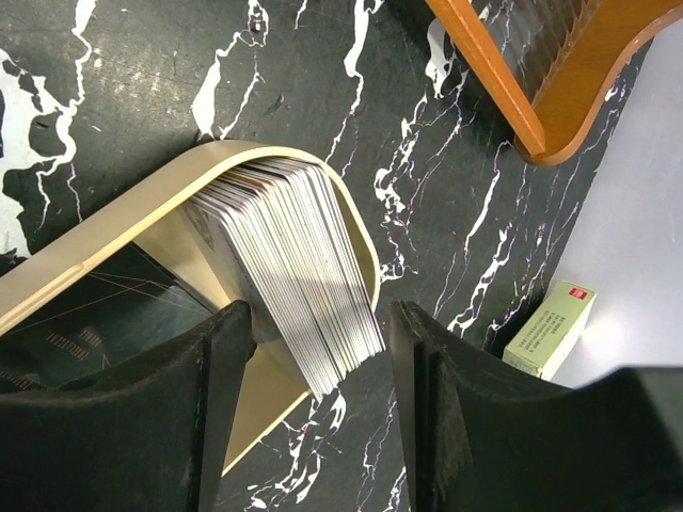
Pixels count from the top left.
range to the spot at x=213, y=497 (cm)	10
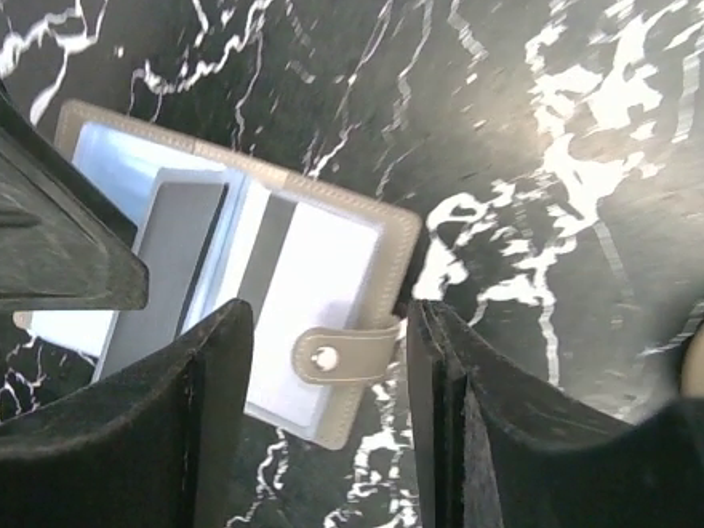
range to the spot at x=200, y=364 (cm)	10
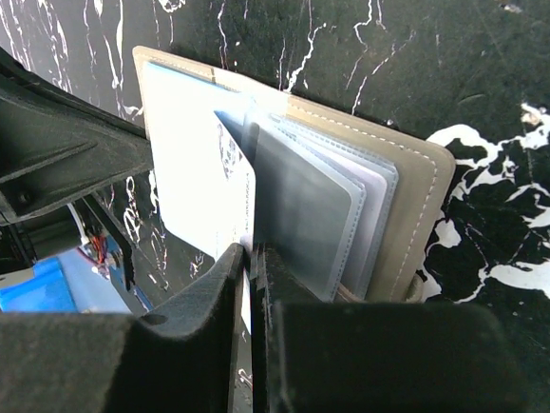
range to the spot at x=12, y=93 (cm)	16
